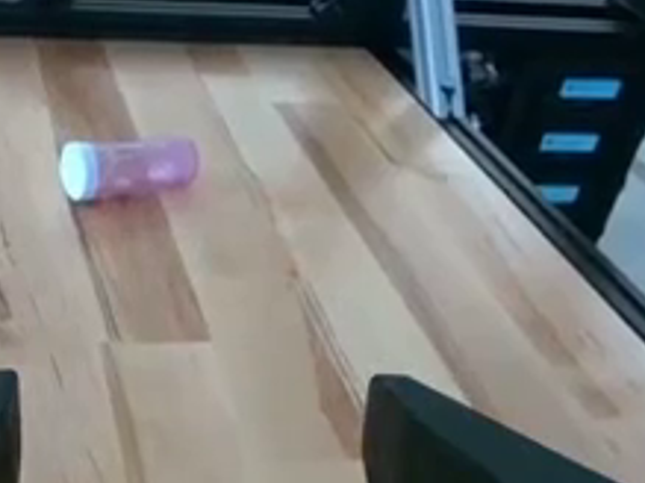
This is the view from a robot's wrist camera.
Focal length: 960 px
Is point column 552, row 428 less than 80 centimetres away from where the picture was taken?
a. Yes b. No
a. Yes

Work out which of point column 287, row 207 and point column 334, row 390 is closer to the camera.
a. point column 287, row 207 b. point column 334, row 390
b. point column 334, row 390

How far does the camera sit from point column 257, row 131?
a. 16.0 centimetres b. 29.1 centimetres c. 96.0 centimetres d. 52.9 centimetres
d. 52.9 centimetres

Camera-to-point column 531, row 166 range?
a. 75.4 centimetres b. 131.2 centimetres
a. 75.4 centimetres

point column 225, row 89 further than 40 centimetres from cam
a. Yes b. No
a. Yes

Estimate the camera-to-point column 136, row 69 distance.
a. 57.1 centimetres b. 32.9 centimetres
a. 57.1 centimetres

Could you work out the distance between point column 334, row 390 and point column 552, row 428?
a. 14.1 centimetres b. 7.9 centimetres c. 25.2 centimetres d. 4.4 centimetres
b. 7.9 centimetres

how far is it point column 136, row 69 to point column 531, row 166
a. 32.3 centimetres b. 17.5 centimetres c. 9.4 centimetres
a. 32.3 centimetres

